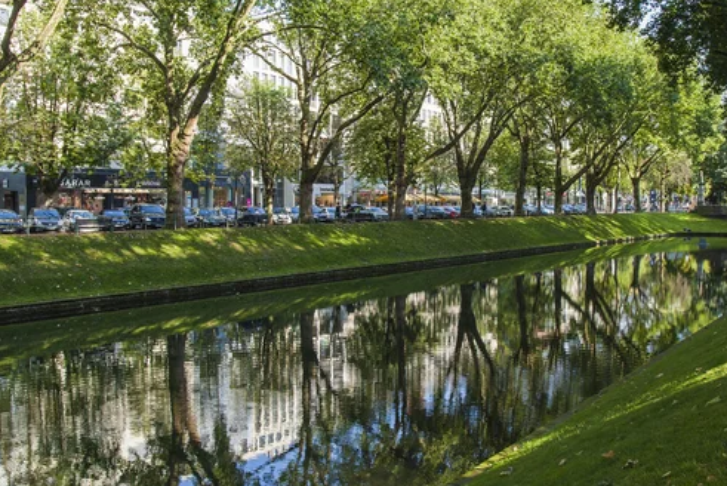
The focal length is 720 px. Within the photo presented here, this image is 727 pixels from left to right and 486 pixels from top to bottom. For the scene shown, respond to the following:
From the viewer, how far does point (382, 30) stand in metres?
31.1

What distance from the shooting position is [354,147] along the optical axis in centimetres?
6353

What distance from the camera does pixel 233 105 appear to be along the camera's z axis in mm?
62879

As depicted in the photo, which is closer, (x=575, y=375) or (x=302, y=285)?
(x=575, y=375)

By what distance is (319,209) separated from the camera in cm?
7195

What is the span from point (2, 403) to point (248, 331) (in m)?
8.34

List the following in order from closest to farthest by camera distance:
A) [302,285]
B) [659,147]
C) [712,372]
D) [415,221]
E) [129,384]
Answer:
1. [712,372]
2. [129,384]
3. [302,285]
4. [415,221]
5. [659,147]

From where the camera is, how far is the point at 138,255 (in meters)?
30.0

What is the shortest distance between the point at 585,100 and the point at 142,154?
25916mm

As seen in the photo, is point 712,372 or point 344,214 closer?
point 712,372

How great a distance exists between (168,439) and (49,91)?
69.0ft

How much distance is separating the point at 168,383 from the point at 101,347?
4.87m

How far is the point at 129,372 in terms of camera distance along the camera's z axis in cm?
1642

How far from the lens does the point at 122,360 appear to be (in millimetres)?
17659

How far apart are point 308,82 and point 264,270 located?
37.5ft

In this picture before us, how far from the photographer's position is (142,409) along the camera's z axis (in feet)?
44.3

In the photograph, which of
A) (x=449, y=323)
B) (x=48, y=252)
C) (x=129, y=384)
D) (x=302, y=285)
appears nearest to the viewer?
(x=129, y=384)

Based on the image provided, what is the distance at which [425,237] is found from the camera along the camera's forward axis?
45.3m

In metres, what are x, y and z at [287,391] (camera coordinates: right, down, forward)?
(-1.50, 2.97, 14.64)

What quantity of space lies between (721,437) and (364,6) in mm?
27980

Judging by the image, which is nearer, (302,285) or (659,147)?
(302,285)

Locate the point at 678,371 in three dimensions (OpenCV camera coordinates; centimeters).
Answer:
(541, 220, 1225)

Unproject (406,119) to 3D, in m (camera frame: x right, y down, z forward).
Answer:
(2.77, -7.96, 46.30)
